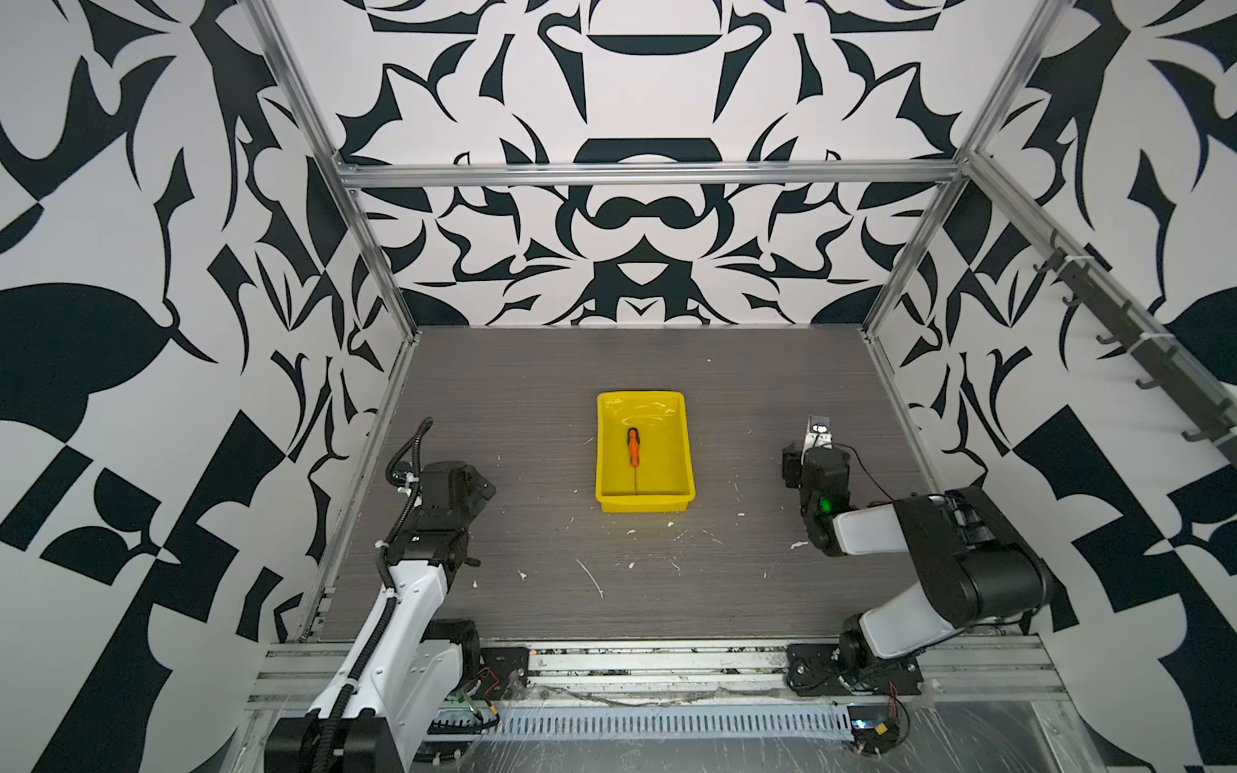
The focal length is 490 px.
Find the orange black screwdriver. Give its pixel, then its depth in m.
(633, 436), 1.001 m
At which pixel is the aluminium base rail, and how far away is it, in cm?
(955, 670), 77.0 cm
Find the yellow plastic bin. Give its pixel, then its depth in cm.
(664, 484), 96.7 cm
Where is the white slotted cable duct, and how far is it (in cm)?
(508, 723), 71.5 cm
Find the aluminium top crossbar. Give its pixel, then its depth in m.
(588, 174), 0.969 m
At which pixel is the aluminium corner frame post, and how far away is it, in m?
(300, 87), 0.824 m
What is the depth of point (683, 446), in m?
0.94
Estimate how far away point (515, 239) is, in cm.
109.0
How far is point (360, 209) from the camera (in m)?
1.01
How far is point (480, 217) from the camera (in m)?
1.03
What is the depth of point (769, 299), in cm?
122.5
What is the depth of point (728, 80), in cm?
83.7
